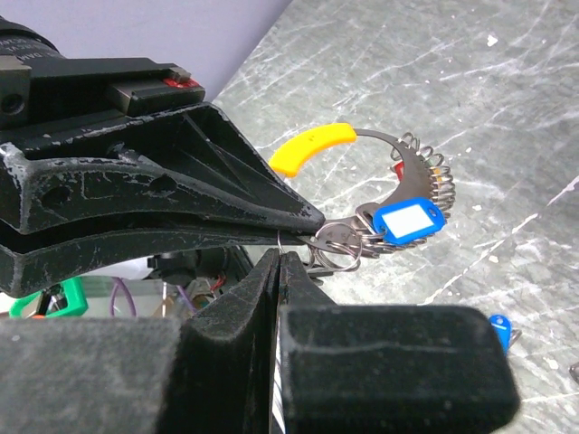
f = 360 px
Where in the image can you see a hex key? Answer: no hex key visible
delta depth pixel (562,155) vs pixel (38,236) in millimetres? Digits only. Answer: 259
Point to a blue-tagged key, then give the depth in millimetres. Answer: (409,220), 183 mm
